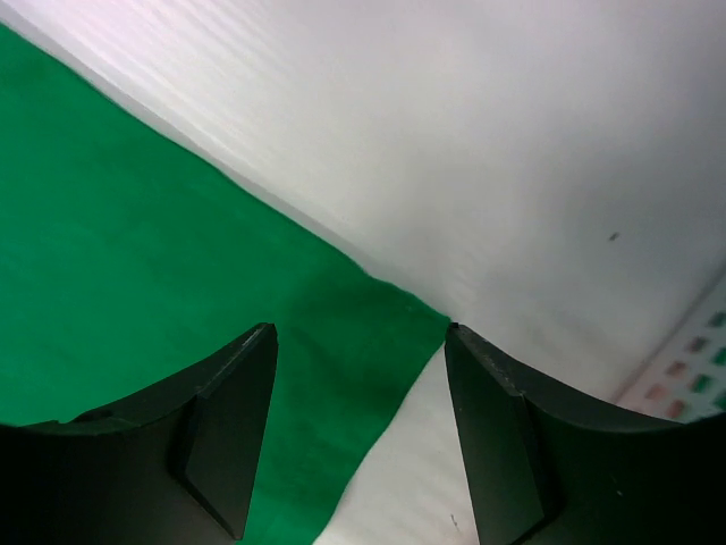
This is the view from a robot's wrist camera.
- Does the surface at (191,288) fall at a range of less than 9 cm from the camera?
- no
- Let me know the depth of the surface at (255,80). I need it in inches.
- 5.6 in
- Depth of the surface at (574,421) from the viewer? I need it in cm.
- 6.5 cm
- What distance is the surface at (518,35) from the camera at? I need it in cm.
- 14.1 cm
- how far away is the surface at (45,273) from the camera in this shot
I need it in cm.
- 15.5 cm
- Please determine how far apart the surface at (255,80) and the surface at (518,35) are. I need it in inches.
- 3.4 in
